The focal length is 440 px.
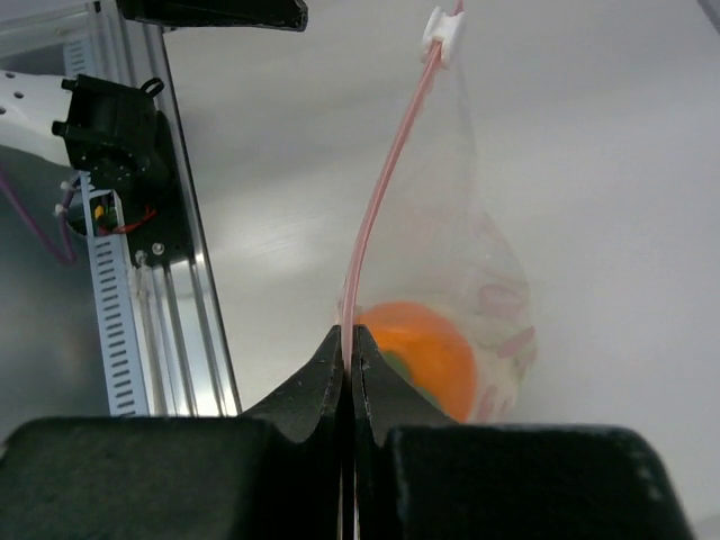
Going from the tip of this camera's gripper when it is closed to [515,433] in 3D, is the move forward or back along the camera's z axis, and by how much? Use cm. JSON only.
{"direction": "back", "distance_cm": 11.5}

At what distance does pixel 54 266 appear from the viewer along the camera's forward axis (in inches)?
19.89

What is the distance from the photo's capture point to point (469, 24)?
1.937 feet

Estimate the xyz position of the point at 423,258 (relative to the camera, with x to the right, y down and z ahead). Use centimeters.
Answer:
(7.2, -1.8, 50.1)

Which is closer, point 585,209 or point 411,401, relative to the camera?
point 411,401

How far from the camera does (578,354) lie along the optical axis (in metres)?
0.464

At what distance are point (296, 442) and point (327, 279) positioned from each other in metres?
0.454

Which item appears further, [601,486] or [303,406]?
[303,406]

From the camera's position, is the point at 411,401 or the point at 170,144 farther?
the point at 170,144

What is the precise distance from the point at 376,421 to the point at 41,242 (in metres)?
0.585

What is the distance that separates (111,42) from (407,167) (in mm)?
438

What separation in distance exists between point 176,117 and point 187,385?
1.093 ft

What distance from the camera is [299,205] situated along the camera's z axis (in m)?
0.520

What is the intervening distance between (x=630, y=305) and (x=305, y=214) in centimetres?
37.7

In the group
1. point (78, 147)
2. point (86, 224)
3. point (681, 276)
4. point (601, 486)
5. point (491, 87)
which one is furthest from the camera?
point (491, 87)

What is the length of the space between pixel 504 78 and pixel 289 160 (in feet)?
0.971

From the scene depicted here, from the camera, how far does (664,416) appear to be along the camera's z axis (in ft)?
1.460

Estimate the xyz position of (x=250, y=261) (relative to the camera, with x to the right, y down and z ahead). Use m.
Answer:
(-0.125, -0.014, 0.502)

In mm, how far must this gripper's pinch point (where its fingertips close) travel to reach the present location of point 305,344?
335

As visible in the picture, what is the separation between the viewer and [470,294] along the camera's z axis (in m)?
0.487

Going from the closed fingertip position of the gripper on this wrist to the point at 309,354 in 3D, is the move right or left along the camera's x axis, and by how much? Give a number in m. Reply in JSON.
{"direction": "left", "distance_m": 0.050}

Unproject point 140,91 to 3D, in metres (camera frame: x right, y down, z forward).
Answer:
(-0.212, -0.176, 0.421)

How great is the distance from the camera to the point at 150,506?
0.030 meters

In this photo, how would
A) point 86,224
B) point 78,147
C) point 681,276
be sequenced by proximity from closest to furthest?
point 78,147 → point 681,276 → point 86,224

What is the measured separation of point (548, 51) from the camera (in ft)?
1.887

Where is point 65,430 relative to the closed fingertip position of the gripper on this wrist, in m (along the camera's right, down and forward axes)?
(-0.019, -0.008, -0.115)

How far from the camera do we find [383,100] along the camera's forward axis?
559mm
